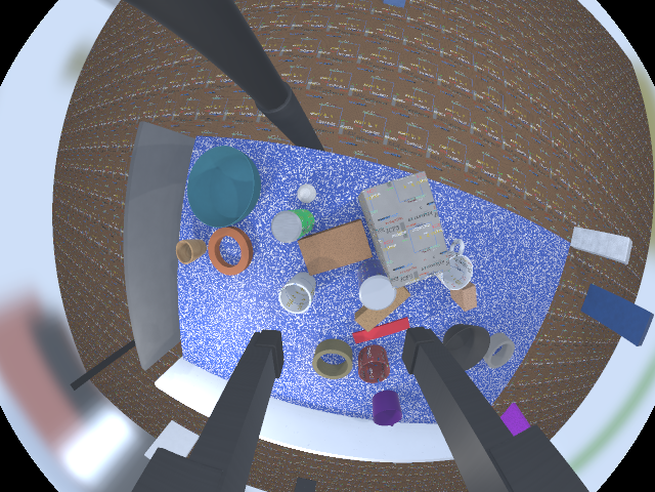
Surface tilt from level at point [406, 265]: 0°
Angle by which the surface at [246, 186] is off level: 0°
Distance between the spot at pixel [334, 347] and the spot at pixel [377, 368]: 14.2 cm
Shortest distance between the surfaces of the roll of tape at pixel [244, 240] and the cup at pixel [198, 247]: 1.7 cm
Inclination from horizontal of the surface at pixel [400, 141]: 0°
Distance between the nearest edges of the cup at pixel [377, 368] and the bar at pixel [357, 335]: 1.8 cm
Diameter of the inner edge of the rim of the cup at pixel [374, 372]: 7.0 cm
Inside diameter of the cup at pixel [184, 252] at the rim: 5.0 cm
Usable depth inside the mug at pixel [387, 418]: 7.3 cm
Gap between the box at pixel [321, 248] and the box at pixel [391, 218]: 1.0 cm
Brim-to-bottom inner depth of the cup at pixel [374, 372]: 6.2 cm
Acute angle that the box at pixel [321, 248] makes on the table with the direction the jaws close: 19°
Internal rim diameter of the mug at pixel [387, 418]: 8.0 cm
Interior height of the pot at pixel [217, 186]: 6.8 cm
